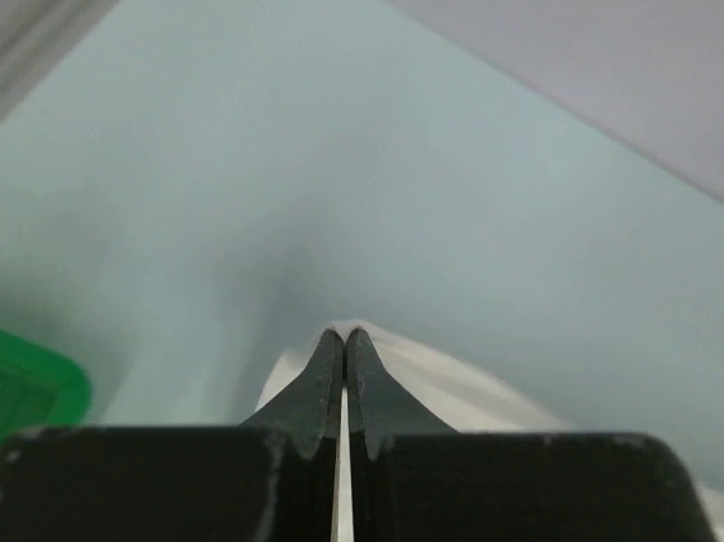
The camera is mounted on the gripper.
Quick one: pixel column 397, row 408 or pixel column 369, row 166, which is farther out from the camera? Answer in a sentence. Pixel column 369, row 166, it's more distant.
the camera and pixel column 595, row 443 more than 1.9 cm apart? yes
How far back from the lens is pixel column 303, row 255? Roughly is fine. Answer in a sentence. It's roughly 32 cm from the lens.
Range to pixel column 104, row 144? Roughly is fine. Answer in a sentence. It's roughly 31 cm from the lens.
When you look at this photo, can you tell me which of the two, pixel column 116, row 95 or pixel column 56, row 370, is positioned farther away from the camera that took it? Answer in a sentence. That would be pixel column 116, row 95.
